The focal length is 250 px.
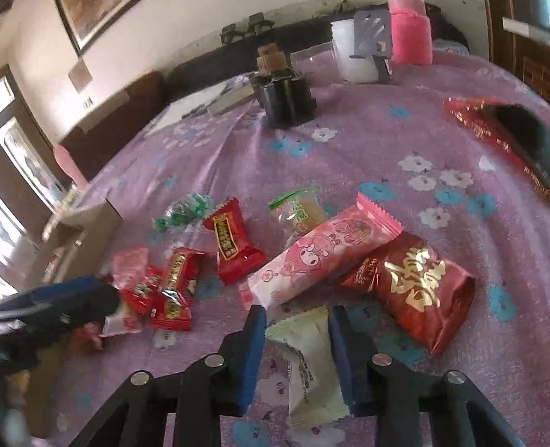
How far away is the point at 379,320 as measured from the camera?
0.371ft

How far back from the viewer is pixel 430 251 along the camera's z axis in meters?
0.11

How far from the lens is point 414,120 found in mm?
214

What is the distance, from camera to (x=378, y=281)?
110 mm

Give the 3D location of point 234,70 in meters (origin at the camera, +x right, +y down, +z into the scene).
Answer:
(-0.258, -0.919, 1.315)

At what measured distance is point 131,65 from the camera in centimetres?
154.8

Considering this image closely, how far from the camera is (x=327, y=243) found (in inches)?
5.02

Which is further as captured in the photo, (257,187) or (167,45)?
(167,45)

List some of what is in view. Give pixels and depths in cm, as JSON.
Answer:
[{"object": "cream packet", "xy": [310, 370], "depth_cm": 9.7}, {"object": "long pink packet", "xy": [329, 252], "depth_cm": 12.4}]

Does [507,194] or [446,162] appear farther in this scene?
[446,162]

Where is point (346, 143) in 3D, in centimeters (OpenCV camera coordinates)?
(6.6, -7.6, 22.5)

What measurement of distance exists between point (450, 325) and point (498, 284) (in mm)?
46

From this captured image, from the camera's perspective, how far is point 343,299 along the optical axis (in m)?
0.13

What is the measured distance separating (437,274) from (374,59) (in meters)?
0.33

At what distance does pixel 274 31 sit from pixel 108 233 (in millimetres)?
1432

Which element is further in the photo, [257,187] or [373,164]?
[257,187]

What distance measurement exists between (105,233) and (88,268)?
48 mm

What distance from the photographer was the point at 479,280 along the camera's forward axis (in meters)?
0.10
